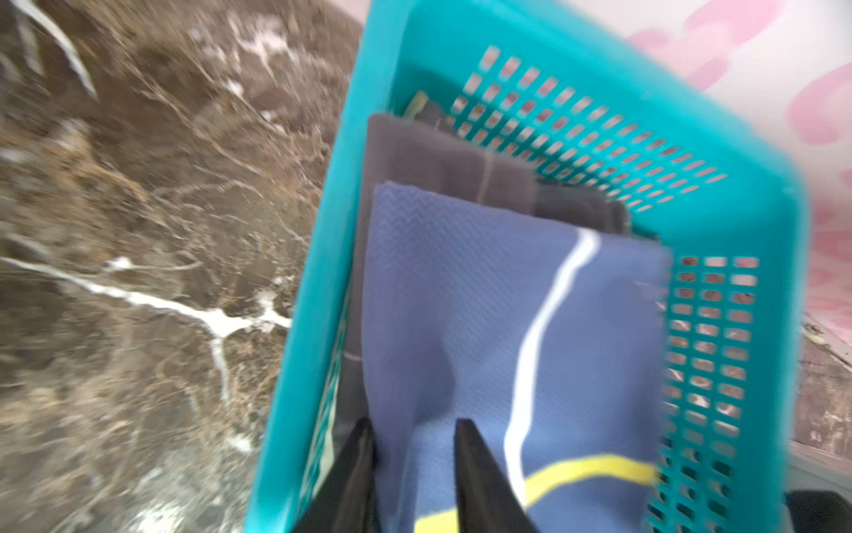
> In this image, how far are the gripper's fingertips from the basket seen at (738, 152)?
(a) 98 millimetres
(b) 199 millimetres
b
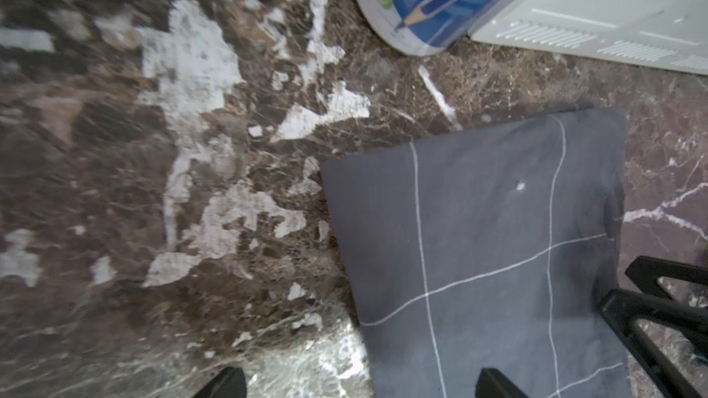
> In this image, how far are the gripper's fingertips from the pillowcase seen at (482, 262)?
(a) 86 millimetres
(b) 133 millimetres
a
